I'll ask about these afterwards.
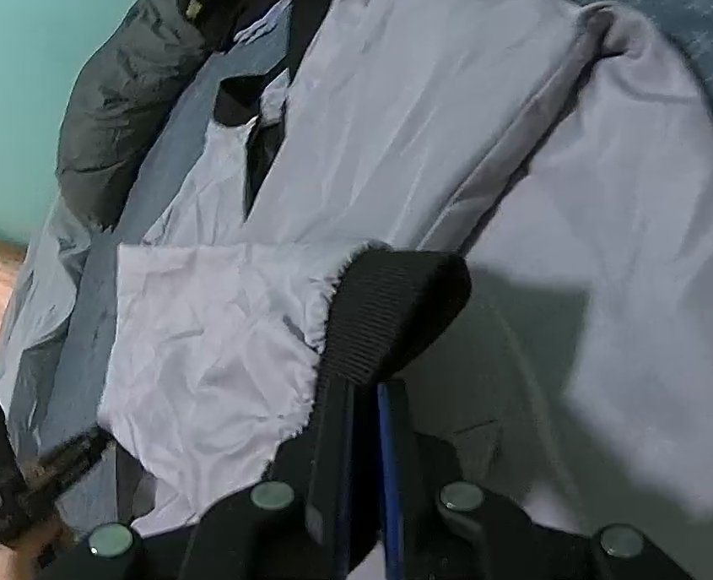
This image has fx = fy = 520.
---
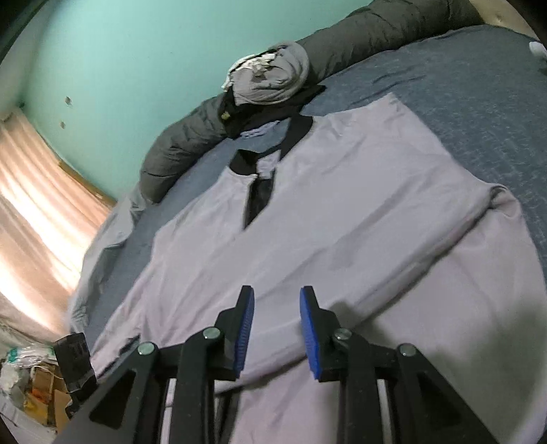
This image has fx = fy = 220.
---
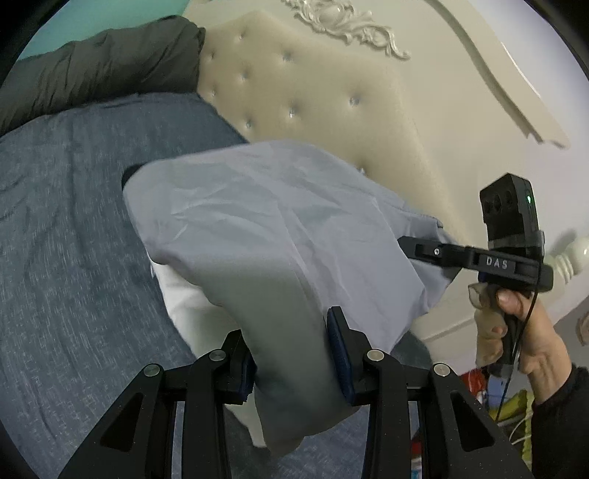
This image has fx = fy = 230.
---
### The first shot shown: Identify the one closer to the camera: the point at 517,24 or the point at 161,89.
The point at 517,24

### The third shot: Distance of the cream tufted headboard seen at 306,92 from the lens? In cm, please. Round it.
Around 37 cm

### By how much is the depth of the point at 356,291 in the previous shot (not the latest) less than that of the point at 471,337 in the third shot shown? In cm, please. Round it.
21 cm

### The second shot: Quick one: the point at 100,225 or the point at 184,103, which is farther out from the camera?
The point at 100,225

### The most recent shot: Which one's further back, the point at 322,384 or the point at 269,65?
The point at 269,65

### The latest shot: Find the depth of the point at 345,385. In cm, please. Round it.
Around 7 cm

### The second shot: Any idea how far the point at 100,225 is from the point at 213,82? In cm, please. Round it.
Around 152 cm

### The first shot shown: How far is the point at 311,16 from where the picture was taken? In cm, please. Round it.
Around 39 cm

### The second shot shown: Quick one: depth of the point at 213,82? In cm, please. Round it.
Around 92 cm

